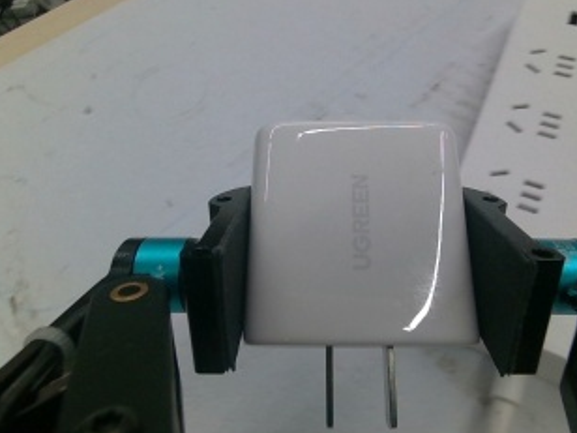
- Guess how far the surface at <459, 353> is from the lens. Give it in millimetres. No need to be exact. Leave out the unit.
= 163
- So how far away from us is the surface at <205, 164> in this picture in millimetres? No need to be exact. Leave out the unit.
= 232
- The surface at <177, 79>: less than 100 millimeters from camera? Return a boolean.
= False
